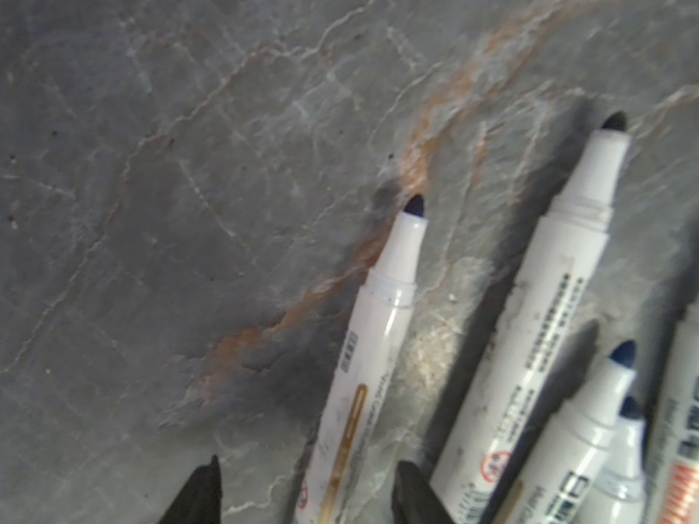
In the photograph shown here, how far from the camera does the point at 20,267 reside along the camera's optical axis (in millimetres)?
94

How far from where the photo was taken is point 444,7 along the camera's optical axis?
90 millimetres

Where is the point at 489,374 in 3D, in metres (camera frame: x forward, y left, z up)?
(0.101, -0.033, -0.026)

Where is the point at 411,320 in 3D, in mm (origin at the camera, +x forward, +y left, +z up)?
(106, -16, -15)

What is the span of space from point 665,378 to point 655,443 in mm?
16

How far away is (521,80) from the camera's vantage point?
9.5 cm

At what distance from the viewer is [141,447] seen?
4.23 inches

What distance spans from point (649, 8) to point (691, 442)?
0.310 feet

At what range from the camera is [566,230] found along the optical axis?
9.2 cm

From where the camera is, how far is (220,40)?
87 mm

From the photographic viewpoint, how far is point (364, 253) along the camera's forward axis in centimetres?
10.0

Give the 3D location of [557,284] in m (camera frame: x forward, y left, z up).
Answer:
(0.093, -0.045, -0.005)

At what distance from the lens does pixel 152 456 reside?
10.8 centimetres

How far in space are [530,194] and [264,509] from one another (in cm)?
11.1

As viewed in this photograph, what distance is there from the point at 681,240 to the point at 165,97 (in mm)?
129

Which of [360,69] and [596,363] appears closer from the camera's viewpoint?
[360,69]

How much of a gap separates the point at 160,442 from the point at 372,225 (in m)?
0.085

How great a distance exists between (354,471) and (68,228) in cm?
9.6

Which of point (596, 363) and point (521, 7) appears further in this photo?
point (596, 363)

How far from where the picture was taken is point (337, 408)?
0.099m
